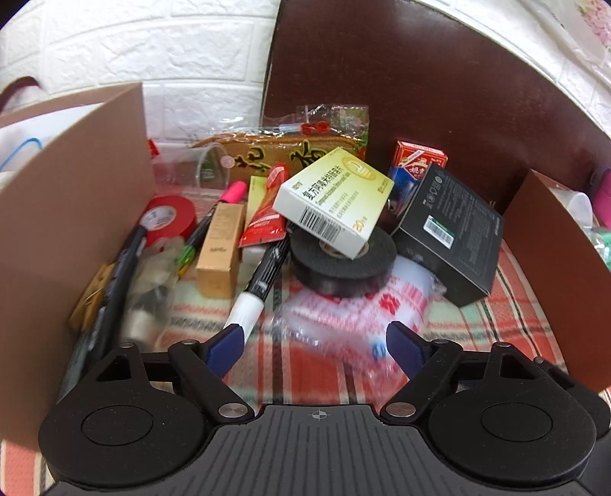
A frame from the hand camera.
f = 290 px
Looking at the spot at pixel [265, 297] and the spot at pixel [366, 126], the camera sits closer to the spot at pixel [265, 297].
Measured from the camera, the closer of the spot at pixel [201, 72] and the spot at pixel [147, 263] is the spot at pixel [147, 263].
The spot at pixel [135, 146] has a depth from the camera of 0.19m.
